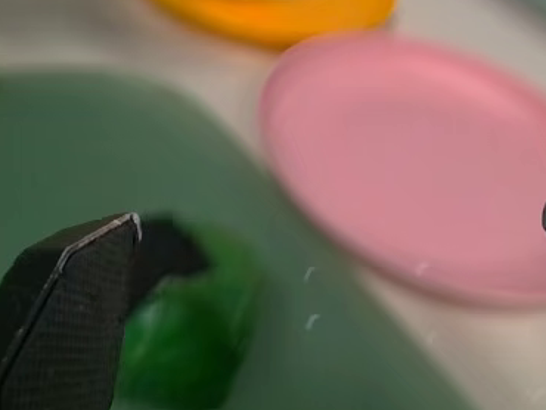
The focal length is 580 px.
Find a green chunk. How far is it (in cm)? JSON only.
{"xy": [188, 336], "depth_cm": 16.0}
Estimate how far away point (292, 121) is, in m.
0.30
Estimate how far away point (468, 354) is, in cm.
22.6
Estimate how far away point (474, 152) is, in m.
0.32
